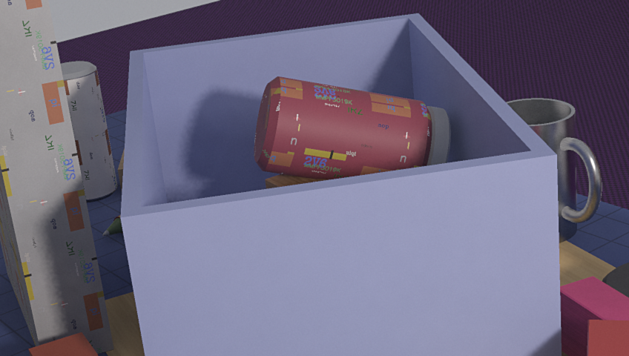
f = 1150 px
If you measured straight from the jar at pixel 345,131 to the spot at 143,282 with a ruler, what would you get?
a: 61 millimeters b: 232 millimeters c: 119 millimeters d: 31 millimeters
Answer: b
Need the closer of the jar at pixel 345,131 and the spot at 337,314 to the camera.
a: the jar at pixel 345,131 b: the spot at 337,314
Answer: b
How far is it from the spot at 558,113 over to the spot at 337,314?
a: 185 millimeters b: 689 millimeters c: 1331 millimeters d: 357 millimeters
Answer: d
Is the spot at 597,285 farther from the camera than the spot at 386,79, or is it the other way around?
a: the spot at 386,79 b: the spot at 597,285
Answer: a
